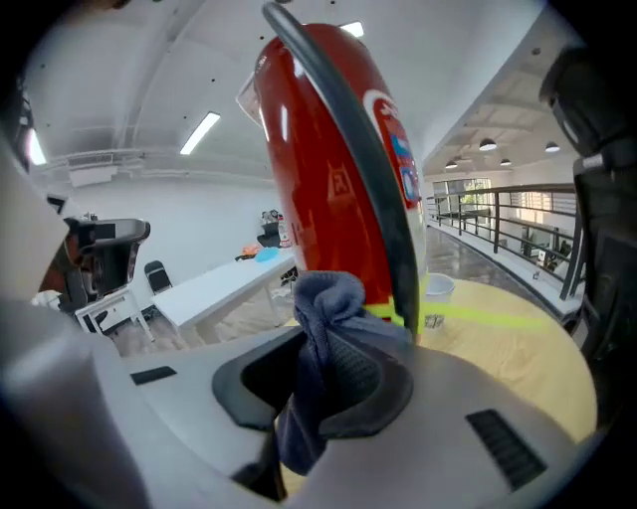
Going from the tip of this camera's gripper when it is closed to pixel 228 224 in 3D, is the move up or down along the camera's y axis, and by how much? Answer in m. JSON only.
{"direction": "up", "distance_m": 0.945}

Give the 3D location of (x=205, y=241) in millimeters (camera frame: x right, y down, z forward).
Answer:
(-3021, -329, 3590)

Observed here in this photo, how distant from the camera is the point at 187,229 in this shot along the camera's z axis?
3.151 meters

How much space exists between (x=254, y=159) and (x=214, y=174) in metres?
1.897

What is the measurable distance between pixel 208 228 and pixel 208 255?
782 mm

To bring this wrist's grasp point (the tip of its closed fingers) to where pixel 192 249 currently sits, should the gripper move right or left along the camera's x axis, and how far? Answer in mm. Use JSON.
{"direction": "left", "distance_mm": 3176}

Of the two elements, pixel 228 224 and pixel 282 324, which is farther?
pixel 228 224

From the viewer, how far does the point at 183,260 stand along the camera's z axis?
3037 millimetres

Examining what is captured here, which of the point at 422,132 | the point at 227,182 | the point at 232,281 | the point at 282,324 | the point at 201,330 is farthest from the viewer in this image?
the point at 227,182

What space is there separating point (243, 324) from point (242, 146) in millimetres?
4862

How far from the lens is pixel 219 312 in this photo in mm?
441

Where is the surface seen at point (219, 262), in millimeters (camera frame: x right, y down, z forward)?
(-2789, 288, 3931)

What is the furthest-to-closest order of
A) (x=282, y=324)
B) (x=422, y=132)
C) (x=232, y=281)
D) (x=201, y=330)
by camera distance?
(x=422, y=132) > (x=282, y=324) > (x=232, y=281) > (x=201, y=330)

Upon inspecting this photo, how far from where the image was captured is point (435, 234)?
3.391 meters

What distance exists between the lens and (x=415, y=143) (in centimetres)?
358.8

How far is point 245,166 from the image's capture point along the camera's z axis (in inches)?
171.88

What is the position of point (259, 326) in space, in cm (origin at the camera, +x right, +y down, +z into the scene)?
(-62.1, 81.1, 150.6)

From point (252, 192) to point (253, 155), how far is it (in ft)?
4.322

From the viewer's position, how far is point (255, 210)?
515.6 centimetres

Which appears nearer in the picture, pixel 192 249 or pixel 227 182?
pixel 192 249

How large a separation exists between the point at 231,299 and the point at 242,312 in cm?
167.5

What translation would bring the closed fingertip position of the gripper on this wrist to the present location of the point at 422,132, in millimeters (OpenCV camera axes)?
(2970, -3403, 2876)

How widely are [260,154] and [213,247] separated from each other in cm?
352.4

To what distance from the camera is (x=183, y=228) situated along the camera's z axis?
10.018 feet

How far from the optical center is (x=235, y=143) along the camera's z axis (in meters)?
3.519

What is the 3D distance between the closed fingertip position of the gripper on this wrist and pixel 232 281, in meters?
0.623

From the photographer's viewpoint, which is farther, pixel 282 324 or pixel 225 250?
pixel 225 250
